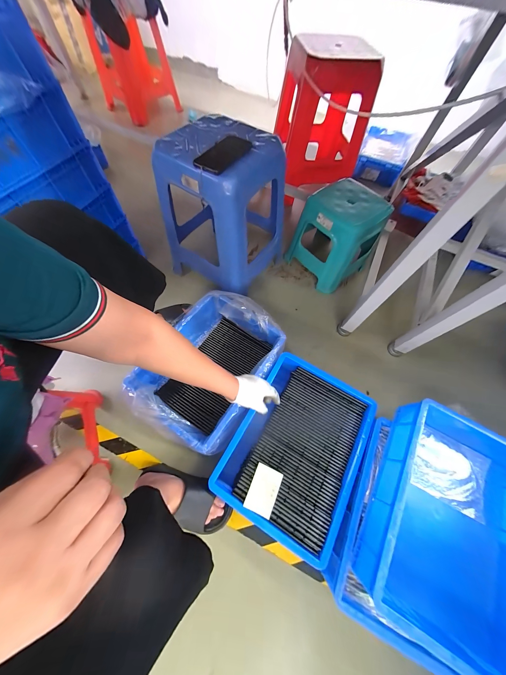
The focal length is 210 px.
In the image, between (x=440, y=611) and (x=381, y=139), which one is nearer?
(x=440, y=611)

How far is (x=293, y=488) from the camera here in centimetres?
51.6

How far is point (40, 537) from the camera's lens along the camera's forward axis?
0.125 metres

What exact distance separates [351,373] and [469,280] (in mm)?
730

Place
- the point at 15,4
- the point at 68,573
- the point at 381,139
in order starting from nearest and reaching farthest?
the point at 68,573 < the point at 15,4 < the point at 381,139

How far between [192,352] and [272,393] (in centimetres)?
22.1

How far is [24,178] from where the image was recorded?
1.638 feet

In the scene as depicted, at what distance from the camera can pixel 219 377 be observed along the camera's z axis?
40.4 cm

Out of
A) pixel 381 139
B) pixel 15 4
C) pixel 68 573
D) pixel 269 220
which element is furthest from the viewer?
pixel 381 139

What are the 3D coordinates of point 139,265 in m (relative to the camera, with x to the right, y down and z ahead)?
(-0.272, -0.171, 0.508)

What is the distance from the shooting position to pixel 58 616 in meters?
0.129

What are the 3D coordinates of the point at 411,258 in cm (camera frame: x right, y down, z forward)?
(36.5, -18.0, 48.8)

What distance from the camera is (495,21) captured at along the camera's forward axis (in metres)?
0.603

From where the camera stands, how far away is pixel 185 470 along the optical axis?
59.5 cm

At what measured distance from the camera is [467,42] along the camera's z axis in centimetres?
66.9

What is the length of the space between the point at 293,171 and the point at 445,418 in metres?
1.138

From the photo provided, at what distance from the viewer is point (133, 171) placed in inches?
47.22

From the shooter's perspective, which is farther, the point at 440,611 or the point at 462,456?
the point at 462,456

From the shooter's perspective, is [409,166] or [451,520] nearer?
[451,520]

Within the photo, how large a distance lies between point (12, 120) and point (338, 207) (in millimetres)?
826

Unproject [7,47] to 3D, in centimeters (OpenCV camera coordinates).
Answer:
(-46.3, -54.5, 40.0)

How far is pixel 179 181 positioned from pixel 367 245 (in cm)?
72.9

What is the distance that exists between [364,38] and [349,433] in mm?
1362
